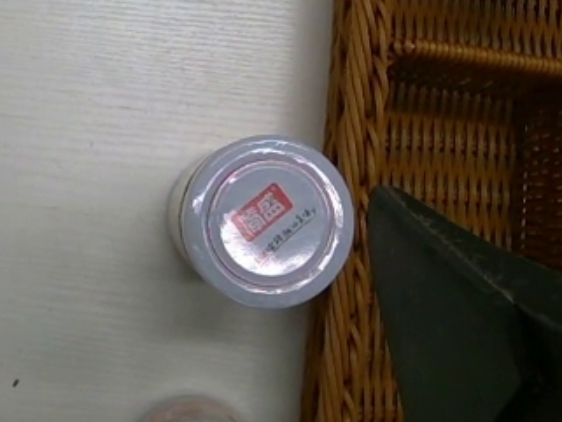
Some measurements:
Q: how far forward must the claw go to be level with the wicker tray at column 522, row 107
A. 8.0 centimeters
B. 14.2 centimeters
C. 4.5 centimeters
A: B
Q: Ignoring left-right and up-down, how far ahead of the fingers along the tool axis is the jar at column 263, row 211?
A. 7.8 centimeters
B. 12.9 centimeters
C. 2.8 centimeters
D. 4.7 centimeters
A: D
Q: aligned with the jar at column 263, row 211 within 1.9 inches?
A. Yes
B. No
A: B
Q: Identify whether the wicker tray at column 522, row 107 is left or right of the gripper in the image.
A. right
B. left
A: A
